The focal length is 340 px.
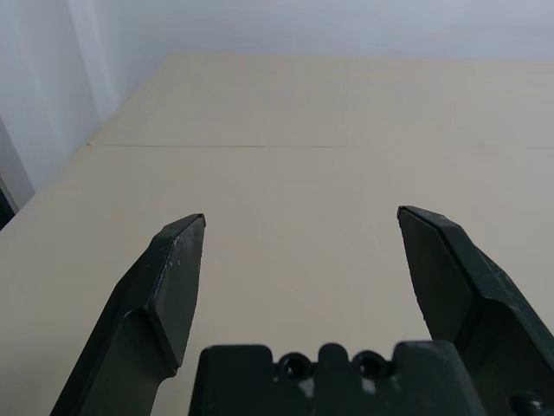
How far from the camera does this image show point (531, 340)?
0.068 meters

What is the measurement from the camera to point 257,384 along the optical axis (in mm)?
58

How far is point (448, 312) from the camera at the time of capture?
0.293ft

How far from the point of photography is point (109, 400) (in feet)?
0.218

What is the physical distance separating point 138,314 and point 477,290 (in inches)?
3.10

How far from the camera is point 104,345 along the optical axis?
0.225ft

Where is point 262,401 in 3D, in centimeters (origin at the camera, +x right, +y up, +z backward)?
(-0.3, -3.2, -5.5)

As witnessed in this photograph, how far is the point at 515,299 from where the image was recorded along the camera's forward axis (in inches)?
2.96

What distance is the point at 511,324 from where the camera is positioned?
73mm

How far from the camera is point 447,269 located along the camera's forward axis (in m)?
0.091

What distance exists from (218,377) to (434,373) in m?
0.037

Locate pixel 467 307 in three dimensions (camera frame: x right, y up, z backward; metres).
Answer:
(0.044, -0.024, -0.081)

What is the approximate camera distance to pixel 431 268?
100 millimetres

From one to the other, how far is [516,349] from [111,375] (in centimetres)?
8.4

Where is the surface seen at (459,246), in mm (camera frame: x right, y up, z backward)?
(47, -11, -92)
